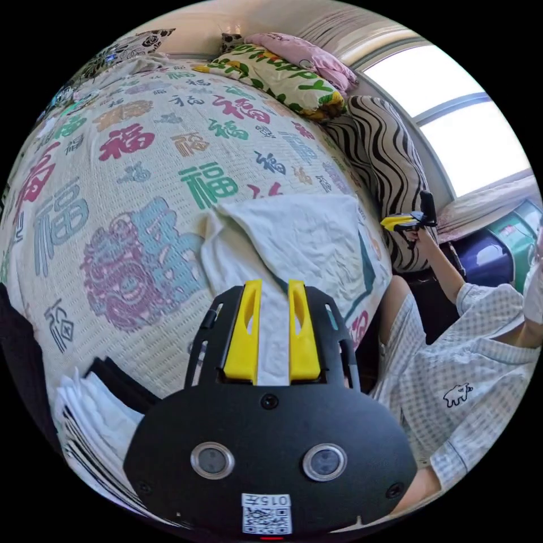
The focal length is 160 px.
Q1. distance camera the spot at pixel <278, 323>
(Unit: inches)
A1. 10.2in

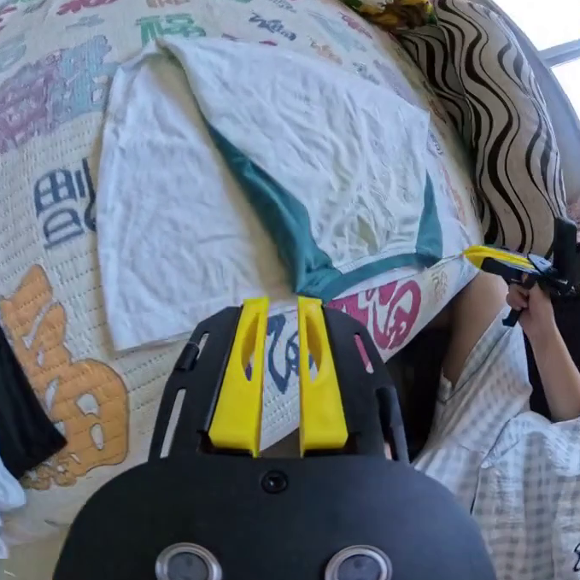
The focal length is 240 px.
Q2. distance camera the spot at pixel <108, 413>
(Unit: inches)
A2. 5.3in

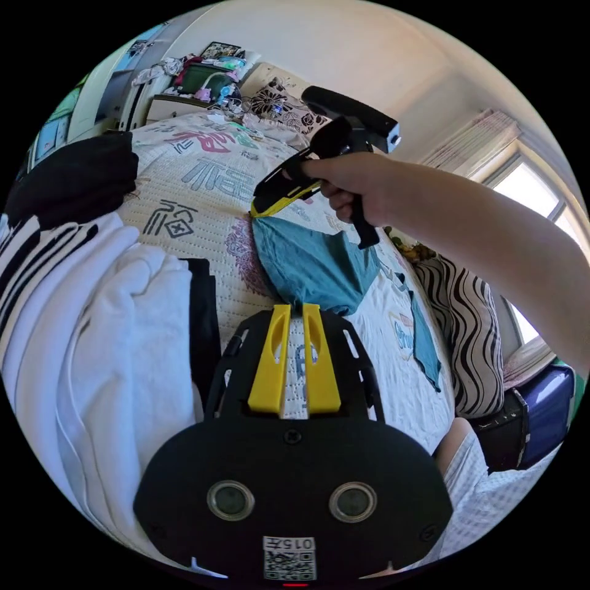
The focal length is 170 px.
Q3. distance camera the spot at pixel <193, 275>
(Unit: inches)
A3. 4.6in

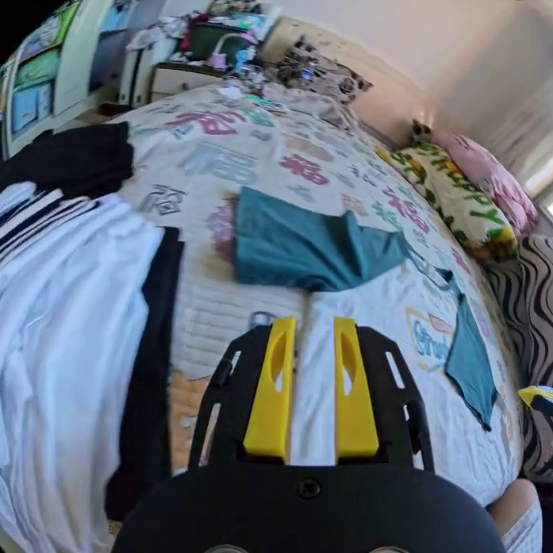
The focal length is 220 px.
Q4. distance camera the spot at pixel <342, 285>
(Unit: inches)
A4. 12.2in

